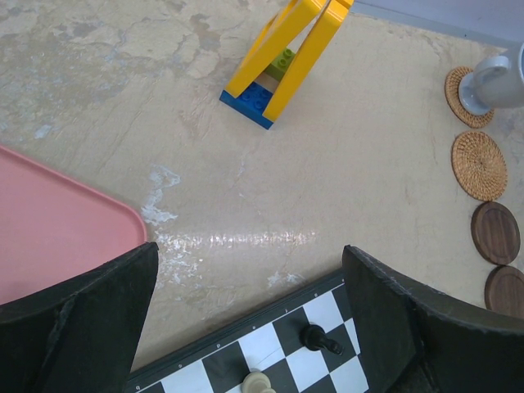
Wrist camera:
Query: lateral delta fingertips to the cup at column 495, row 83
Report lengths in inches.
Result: 12.2 in to the right
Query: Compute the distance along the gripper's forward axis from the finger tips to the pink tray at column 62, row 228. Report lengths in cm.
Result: 8.5 cm
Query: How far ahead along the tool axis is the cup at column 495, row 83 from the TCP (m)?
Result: 0.306 m
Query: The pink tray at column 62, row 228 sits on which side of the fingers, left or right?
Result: left
